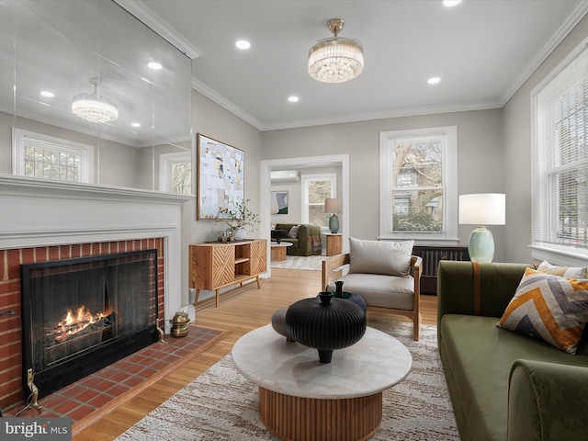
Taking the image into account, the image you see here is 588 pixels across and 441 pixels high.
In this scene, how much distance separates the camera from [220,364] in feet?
7.12

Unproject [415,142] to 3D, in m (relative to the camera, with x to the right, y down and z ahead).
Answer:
(1.86, -1.18, 4.57)

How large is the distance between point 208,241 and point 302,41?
8.30 ft

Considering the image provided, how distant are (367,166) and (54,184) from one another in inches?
157

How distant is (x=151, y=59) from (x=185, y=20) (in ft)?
1.40

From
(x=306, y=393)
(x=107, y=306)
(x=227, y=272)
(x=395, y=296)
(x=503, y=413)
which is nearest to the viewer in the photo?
(x=503, y=413)

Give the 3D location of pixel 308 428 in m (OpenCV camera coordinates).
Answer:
(0.06, 0.92, 1.32)

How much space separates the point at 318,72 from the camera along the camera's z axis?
255cm

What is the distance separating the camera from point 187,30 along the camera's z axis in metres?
2.62

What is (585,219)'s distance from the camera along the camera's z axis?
7.84 ft

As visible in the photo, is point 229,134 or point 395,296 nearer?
point 395,296

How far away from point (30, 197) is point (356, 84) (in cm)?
338

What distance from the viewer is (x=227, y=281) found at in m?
3.63

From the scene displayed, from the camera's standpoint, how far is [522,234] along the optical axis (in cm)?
350

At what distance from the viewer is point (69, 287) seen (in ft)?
6.41

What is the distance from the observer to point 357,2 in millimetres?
2266

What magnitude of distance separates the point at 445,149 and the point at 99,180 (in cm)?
436

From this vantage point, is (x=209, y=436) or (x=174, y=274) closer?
(x=209, y=436)

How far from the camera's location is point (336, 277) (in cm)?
315

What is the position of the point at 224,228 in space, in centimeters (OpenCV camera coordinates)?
(-97, 11, 420)

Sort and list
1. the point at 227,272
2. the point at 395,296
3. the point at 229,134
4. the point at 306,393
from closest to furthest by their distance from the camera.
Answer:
1. the point at 306,393
2. the point at 395,296
3. the point at 227,272
4. the point at 229,134

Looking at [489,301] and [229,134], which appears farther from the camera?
[229,134]

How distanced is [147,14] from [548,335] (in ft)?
11.0
